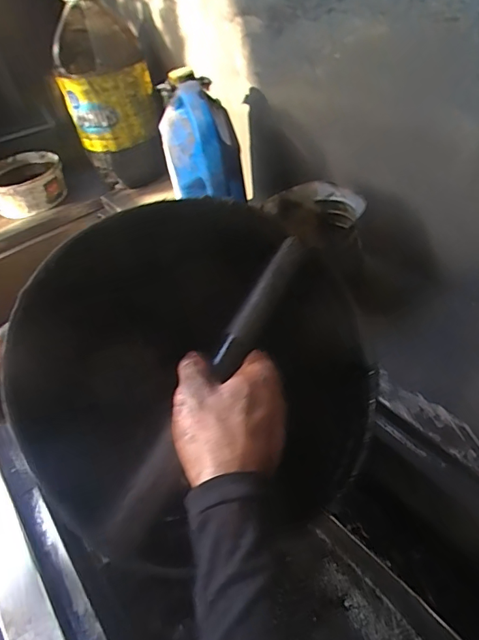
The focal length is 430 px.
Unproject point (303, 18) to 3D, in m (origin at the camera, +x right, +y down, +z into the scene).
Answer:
(0.097, -0.457, 0.647)

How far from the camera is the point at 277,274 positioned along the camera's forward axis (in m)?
0.371

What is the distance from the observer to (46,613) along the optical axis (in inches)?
17.62

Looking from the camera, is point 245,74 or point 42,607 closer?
point 42,607

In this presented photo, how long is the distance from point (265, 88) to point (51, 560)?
79.8 cm

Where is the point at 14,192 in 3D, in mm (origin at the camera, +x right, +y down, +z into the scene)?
(-549, -310, 1031)

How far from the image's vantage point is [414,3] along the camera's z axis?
0.515 m

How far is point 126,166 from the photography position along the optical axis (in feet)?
3.485

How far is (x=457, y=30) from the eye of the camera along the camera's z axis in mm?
502

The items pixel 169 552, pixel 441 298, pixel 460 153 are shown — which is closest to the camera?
pixel 169 552

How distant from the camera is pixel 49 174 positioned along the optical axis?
1.051 m

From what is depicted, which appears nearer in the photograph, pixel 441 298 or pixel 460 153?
pixel 460 153

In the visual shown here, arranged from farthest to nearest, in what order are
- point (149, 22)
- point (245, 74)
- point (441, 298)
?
point (149, 22) → point (245, 74) → point (441, 298)

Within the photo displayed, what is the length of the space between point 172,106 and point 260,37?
19.4cm

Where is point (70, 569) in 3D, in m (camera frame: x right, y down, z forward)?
(-0.196, 0.287, 0.505)

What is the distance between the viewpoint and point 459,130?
573 millimetres

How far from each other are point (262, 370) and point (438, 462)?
36.5 cm

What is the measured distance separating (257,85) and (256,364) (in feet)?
2.229

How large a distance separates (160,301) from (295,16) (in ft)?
1.596

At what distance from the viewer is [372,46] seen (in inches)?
23.10

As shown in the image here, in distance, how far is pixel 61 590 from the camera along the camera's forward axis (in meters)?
0.486

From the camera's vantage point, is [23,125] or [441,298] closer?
[441,298]

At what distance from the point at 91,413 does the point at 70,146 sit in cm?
80.3
